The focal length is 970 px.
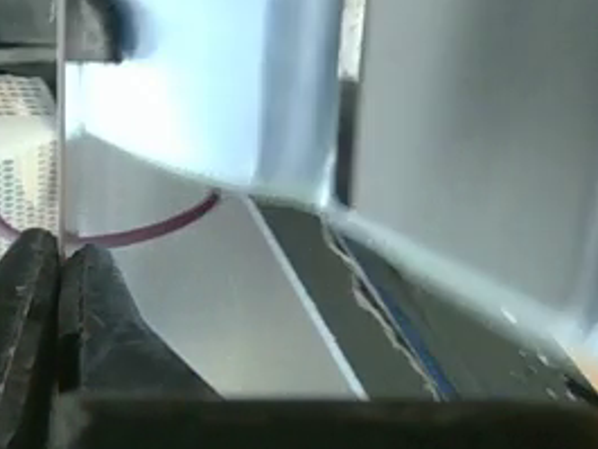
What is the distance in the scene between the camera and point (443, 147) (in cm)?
18.5

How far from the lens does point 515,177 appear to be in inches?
7.00

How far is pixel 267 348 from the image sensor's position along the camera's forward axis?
594mm

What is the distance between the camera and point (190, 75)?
211 mm

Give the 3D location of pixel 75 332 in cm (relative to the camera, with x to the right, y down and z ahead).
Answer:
(-2.4, 1.2, 10.3)

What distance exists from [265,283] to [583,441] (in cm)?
54.2

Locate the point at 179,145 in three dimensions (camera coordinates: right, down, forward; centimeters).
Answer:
(-2.8, -1.8, 22.0)

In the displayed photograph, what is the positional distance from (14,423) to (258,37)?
5.17 inches

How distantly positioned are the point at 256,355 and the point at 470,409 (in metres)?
0.585

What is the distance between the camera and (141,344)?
0.099 m

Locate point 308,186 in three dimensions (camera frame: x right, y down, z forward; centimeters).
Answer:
(0.1, -0.8, 20.9)

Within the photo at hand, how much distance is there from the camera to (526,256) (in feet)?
0.593

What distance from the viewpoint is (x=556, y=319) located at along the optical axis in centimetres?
18.1

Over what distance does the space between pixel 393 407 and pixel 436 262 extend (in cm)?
15.8

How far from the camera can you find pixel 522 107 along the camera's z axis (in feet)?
0.567

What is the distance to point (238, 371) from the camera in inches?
25.63
